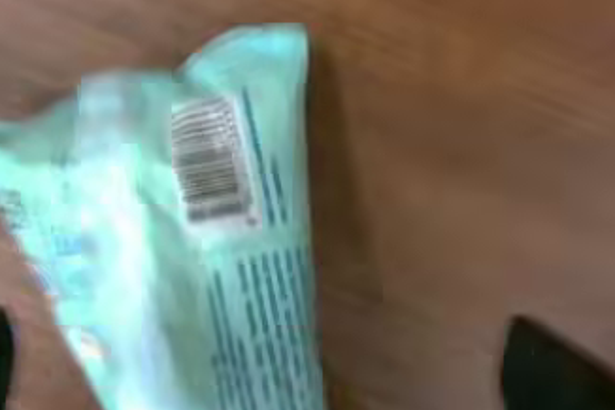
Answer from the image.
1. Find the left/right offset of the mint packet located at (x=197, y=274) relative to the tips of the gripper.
1.1 cm left
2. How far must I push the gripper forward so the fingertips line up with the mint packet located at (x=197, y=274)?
2.0 cm
